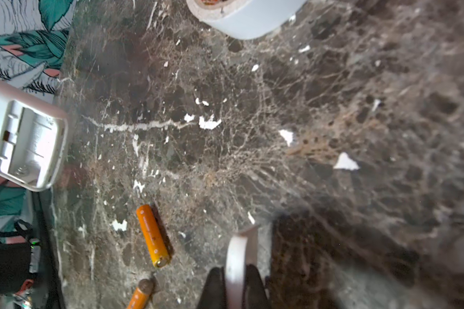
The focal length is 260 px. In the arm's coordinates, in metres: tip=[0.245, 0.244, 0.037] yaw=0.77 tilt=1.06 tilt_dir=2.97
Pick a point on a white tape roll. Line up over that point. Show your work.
White tape roll: at (266, 4)
Spot straight below the gripper: (272, 271)
Gap right in the image ≈ 0.020 m (measured in the arm's xy plane; from this camera angle, the point appears left of the landing spot)
Gap up in the image ≈ 0.104 m
Image right, in the arm's axes = (cos(yaw), sin(yaw)) = (cos(0.77), sin(0.77)) = (0.718, 0.696)
Image up, in the arm's axes = (-sin(yaw), cos(yaw)) = (-0.696, 0.718)
Move = gap right × image right + gap up × image up = 0.020 × (0.718, 0.696) + 0.104 × (-0.696, 0.718) = (-0.058, 0.089) m
New position = tip + move = (0.245, 0.244) + (-0.058, 0.089) = (0.187, 0.333) m
Distance to move = √((-0.058)² + 0.089²) = 0.106 m
Lined up already (within 0.02 m)? 0.106 ≥ 0.02, so no
